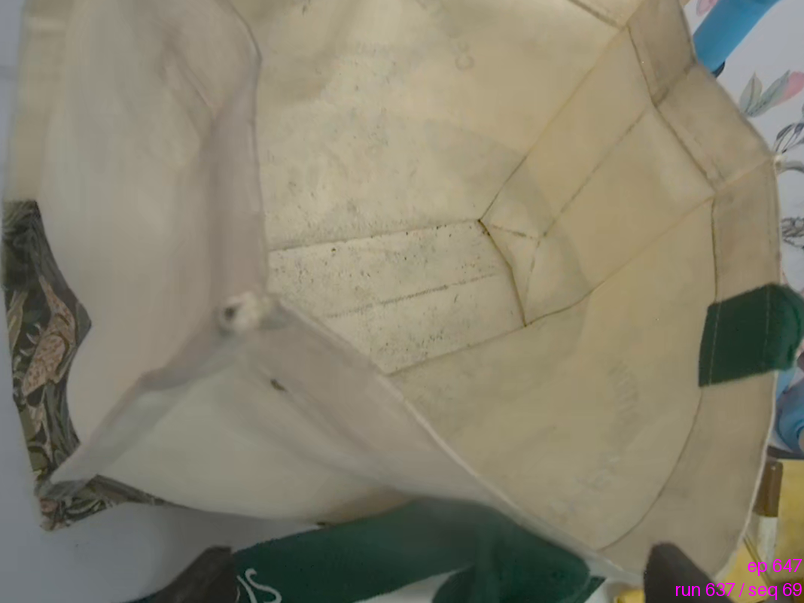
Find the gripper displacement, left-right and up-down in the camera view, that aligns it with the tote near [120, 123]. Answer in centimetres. Left: 9.1 cm, up: 6.3 cm.
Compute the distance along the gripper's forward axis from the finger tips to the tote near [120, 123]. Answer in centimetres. About 8.3 cm.
